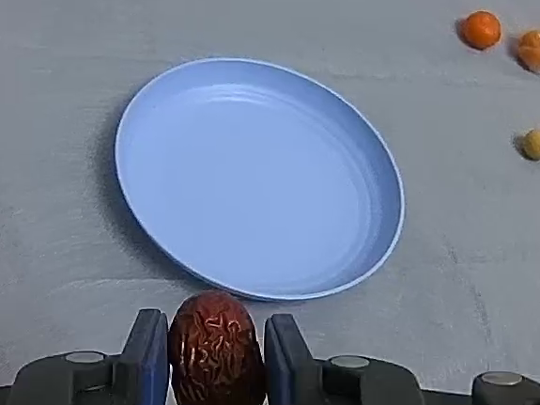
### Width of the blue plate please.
19.7 cm

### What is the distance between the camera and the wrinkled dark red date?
12.7 cm

